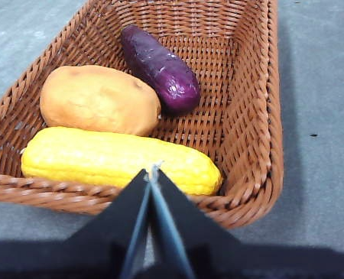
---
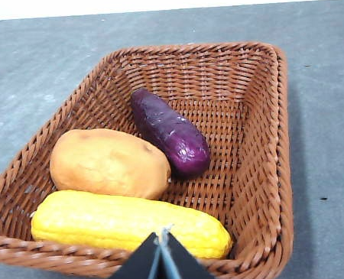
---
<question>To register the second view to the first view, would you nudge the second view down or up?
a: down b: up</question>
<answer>b</answer>
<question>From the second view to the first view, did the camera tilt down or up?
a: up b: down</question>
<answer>b</answer>
